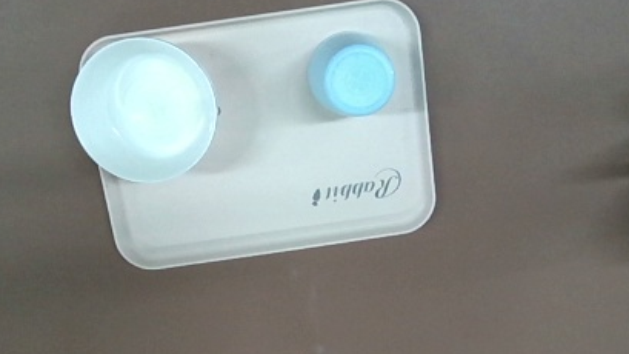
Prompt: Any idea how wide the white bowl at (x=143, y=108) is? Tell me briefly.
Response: 11.9 cm, roughly.

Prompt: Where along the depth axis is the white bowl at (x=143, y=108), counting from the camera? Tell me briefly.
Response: Roughly 53.0 cm.

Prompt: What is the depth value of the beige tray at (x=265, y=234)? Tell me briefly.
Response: The depth is 57.6 cm.

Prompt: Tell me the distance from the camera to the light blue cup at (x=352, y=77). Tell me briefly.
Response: About 45.5 cm from the camera.

